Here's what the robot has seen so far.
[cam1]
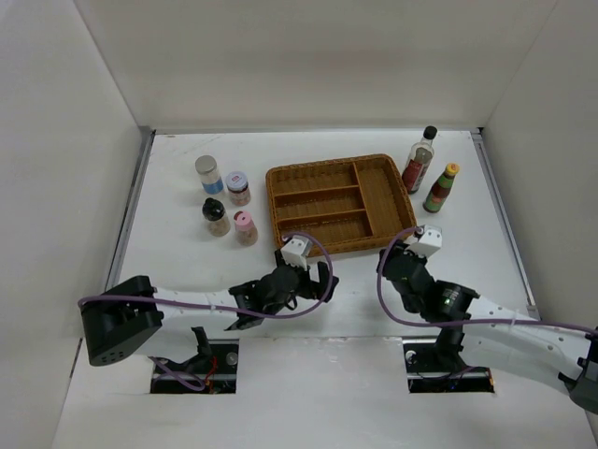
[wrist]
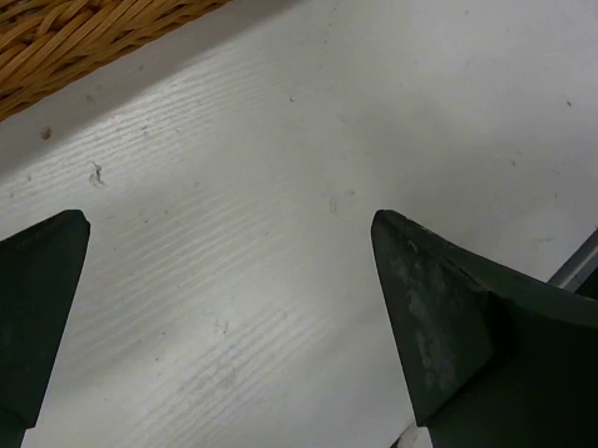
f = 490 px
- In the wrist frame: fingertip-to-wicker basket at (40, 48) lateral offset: left by 5.9 cm
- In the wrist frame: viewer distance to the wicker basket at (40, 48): 15.4 cm
